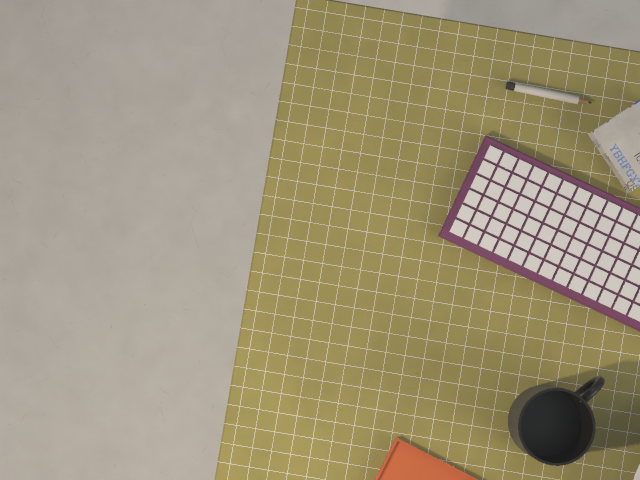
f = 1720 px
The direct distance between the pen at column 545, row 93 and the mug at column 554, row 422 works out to 0.38 m.
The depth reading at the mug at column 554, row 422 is 2.00 m.
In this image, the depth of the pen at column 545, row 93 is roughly 2.01 m.
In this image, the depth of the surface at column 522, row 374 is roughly 2.01 m.
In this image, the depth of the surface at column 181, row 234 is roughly 2.66 m.
